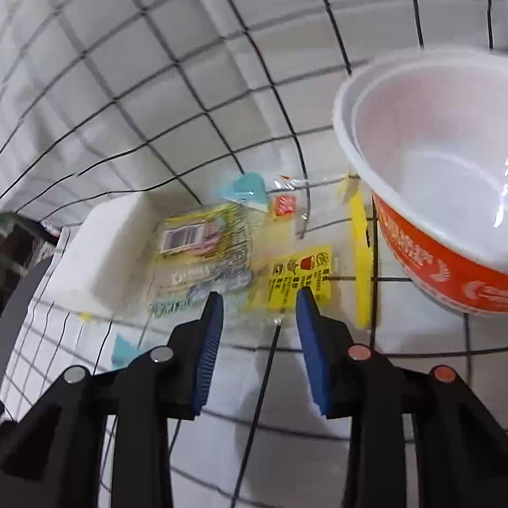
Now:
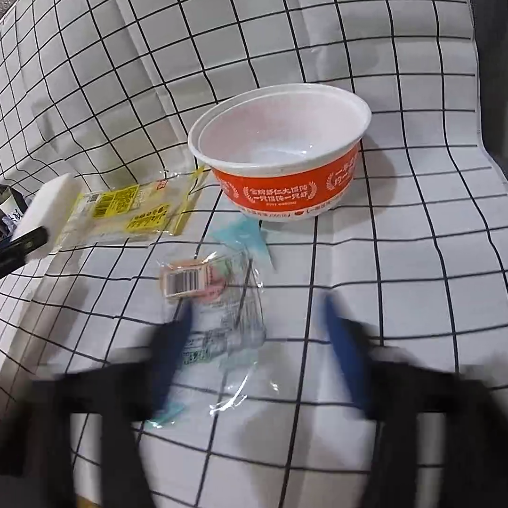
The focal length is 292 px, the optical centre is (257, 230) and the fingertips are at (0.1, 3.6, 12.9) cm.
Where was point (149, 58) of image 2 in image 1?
out of view
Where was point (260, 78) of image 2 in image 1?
[425, 32]
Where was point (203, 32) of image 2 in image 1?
out of view
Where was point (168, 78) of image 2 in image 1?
[254, 21]
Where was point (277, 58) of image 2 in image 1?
[459, 4]
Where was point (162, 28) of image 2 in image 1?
out of view
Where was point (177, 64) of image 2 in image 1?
out of view
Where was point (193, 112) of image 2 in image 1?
[303, 84]
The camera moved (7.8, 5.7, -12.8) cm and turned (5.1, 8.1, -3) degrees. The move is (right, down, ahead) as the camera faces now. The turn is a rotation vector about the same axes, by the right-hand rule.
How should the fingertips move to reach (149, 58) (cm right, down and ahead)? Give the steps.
In image 1: out of view, so can't triangulate
Estimated depth ≈ 24.6 cm
Right of the camera ≈ -11.1 cm
Down from the camera ≈ -17.6 cm
From the fingertips = (right, down, depth) - fingertips = (-11.1, -17.6, 24.6) - (0.1, 3.6, 12.9) = (-11.2, -21.2, 11.7) cm
Between the fingers? no
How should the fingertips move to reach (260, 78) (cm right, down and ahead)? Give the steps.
In image 1: (425, 32)
Lens distortion: too large to triangulate
Estimated depth ≈ 25.9 cm
Right of the camera ≈ 0.3 cm
Down from the camera ≈ -14.9 cm
From the fingertips = (right, down, depth) - fingertips = (0.3, -14.9, 25.9) - (0.1, 3.6, 12.9) = (0.2, -18.5, 13.0) cm
Between the fingers? no
